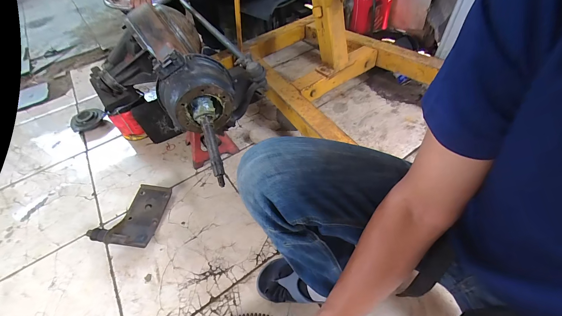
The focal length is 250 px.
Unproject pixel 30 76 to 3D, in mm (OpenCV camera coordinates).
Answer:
(-1379, -446, 1362)

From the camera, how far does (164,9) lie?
2.495 ft

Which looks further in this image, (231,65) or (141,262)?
(231,65)

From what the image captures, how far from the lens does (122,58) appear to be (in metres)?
0.800

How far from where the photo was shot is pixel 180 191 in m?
0.840

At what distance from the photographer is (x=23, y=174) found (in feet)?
3.051

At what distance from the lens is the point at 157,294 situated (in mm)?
636

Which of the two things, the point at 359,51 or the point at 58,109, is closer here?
the point at 359,51

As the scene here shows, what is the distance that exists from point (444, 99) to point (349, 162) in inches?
4.95

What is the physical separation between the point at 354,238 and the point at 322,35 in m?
0.716

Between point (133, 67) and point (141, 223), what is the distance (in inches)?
19.89

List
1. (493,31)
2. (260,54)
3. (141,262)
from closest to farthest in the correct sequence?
(493,31)
(141,262)
(260,54)

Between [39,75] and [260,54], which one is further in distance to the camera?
[39,75]

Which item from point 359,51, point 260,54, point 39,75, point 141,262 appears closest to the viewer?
point 141,262

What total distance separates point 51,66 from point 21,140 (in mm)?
605

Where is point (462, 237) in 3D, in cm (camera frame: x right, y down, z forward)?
(22.1, 9.7, 30.1)

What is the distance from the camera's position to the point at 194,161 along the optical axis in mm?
890

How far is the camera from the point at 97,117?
1.067 m

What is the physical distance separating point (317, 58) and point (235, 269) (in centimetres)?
106.0

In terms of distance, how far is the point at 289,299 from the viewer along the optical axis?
57.2 centimetres

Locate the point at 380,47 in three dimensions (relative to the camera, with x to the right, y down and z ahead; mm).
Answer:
(403, -445, 1002)

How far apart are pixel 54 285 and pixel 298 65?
4.031ft

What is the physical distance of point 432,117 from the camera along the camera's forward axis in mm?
257
